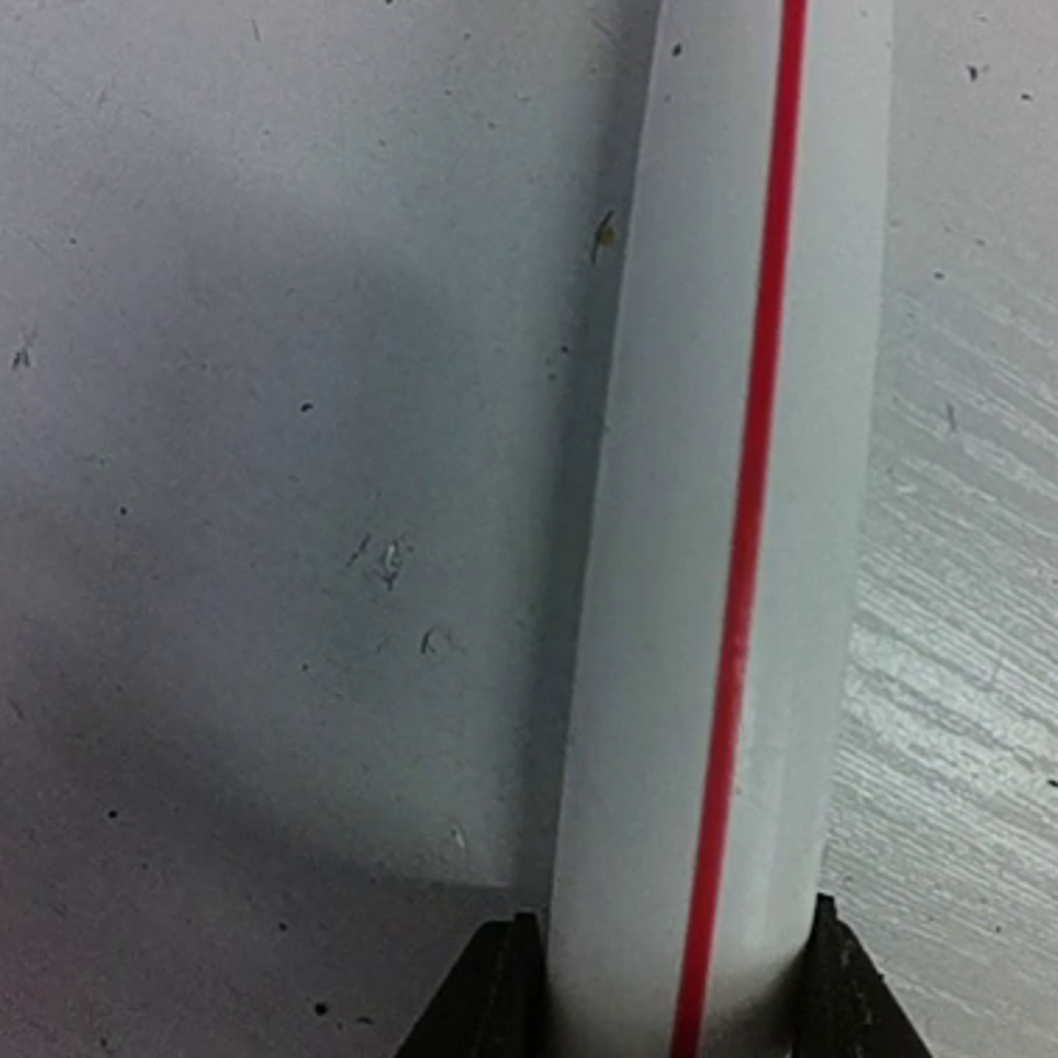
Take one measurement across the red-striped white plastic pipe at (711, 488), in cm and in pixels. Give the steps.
Real span: about 2.6 cm
Opposite edges: (600, 476), (856, 505)
Span in pixels = sqrt((856 - 600)^2 + (505 - 476)^2) = 258 px
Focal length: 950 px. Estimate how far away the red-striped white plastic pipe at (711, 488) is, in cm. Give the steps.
Depth = focal length * real span / span in pixels = 950 * 2.6 / 258 = 9.6 cm
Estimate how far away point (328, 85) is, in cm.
10.2
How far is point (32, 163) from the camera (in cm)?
9.9
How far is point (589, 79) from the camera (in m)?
0.105
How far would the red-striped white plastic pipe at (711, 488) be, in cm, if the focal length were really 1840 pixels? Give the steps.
Depth = focal length * real span / span in pixels = 1840 * 2.6 / 258 = 18.5 cm
